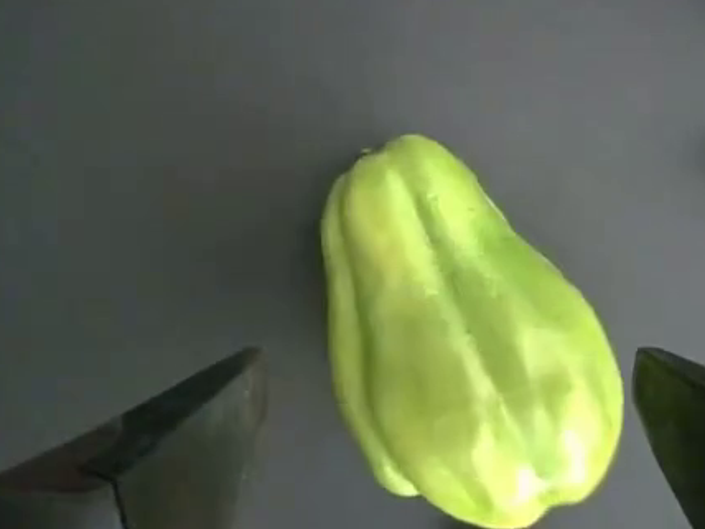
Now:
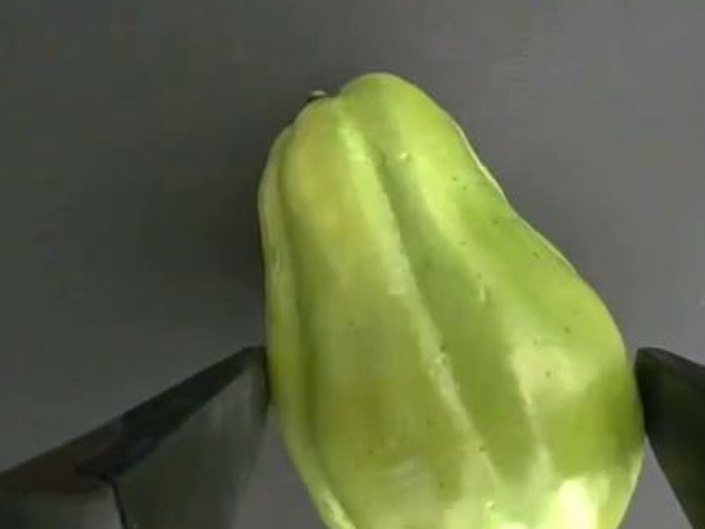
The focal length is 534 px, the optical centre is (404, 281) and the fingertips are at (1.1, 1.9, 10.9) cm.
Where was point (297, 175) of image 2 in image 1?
[354, 209]
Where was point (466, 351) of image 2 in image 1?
[484, 333]
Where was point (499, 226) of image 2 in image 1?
[504, 243]
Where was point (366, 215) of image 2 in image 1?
[407, 237]
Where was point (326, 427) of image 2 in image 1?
[380, 393]
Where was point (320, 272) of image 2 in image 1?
[374, 280]
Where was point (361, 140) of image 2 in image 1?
[401, 184]
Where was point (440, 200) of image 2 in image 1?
[461, 225]
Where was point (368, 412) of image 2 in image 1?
[413, 380]
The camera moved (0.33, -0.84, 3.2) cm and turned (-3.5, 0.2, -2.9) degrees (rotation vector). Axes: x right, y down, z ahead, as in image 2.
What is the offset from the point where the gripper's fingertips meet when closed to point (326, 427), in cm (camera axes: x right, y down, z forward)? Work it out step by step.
Same point in image 1: (380, 393)
Lens distortion: small
Corrected for the turn = (380, 393) rotated by (3.5, -0.2, 2.9) degrees = (374, 358)
Parallax in y = 358 - 427 = -69 px
Pixels from centre = 358 - 281 = 77 px
Depth = (focal length * move down - pixels from centre * move ahead) / parallax = (534 * (-0.84) - 77 * 3.2) / (-69) = (-448.56 - 246.4) / (-69) = -694.96 / (-69) = 10.1 cm
Right of the camera = (x - centre x) * depth / focal length = (326 - 404) * 10.1 / 534 = -1.5 cm
Down from the camera = (y - centre y) * depth / focal length = (427 - 281) * 10.1 / 534 = 2.8 cm
From the fingertips = (right, down, depth) - fingertips = (-1.5, 2.8, 10.1) - (1.1, 1.9, 10.9) = (-2.6, 0.9, -0.8) cm
Between the fingers? maybe
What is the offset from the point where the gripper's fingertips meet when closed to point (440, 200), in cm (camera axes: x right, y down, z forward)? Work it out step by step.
Same point in image 1: (461, 225)
Lens distortion: too large to triangulate
Estimated depth ~ 9.2 cm
Right of the camera = (x - centre x) * depth / focal length = (440 - 404) * 9.2 / 534 = 0.6 cm
Down from the camera = (y - centre y) * depth / focal length = (200 - 281) * 9.2 / 534 = -1.4 cm
From the fingertips = (right, down, depth) - fingertips = (0.6, -1.4, 9.2) - (1.1, 1.9, 10.9) = (-0.5, -3.3, -1.7) cm
Between the fingers? no
